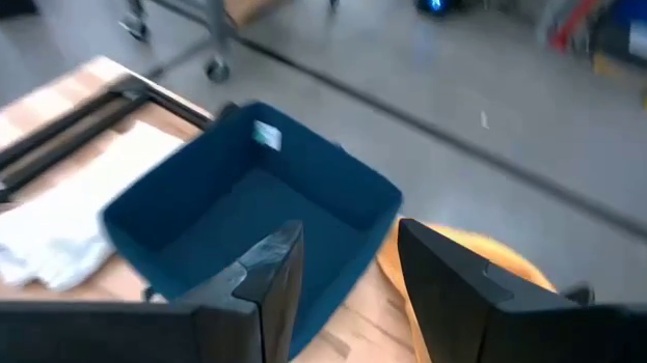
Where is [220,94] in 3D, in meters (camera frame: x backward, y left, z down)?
(-1.755, 0.539, -0.455)

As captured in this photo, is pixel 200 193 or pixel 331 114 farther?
pixel 331 114

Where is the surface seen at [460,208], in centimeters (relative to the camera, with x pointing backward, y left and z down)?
(-149.3, -60.9, 12.2)

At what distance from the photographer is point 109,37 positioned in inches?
74.65

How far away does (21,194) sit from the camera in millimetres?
535

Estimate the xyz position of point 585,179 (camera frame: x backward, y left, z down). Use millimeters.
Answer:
(-1675, -1313, -8)

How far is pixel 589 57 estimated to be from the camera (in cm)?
237.8

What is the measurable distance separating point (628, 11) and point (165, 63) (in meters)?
2.876

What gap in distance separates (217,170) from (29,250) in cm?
29.3

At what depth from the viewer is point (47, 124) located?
604 millimetres

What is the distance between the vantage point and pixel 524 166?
168.7 centimetres

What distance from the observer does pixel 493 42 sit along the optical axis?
236.3cm

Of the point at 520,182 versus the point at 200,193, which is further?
the point at 520,182

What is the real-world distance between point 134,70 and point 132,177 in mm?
1490

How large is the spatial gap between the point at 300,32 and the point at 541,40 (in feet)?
5.809

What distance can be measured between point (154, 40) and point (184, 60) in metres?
0.246

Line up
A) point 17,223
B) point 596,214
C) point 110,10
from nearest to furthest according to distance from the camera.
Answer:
point 17,223 → point 596,214 → point 110,10

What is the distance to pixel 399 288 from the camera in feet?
1.663

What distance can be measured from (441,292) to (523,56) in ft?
8.991

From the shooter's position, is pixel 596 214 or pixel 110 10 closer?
pixel 596 214

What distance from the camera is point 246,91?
1.790m

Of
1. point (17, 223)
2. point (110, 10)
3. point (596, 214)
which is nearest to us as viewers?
point (17, 223)

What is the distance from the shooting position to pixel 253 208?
21.96 inches
